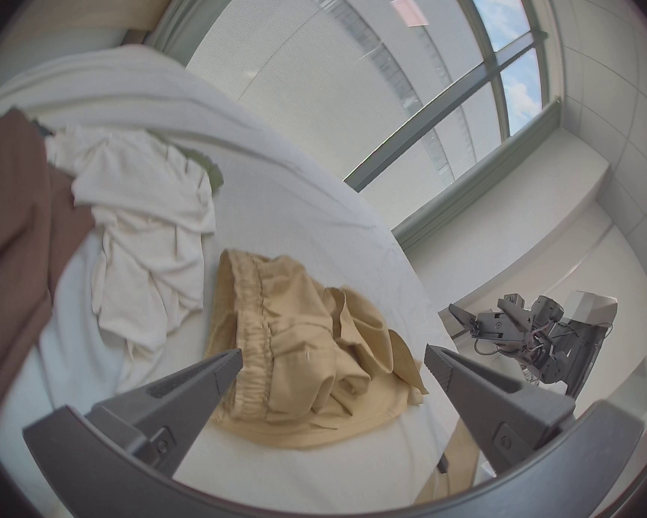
nearer of the point at <416, 295> and the point at <404, 406>: the point at <404, 406>
closer: the point at <407, 414> or the point at <262, 361>: the point at <262, 361>
closer to camera (the point at <437, 268> vs the point at <226, 148>): the point at <226, 148>
